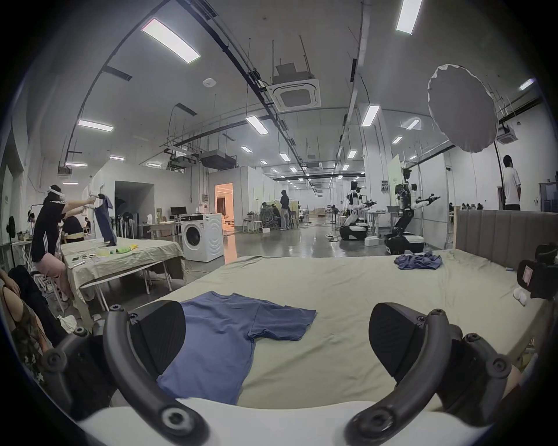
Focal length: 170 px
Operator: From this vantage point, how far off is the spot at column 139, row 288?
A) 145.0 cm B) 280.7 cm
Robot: A
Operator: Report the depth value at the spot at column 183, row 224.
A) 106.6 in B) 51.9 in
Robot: A
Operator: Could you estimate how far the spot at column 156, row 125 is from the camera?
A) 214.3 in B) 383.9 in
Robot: A
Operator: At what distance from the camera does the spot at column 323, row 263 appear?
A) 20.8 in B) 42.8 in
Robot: B
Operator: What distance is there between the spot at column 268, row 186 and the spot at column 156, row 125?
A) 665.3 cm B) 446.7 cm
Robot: A
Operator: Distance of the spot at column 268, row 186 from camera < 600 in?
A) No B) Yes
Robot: B
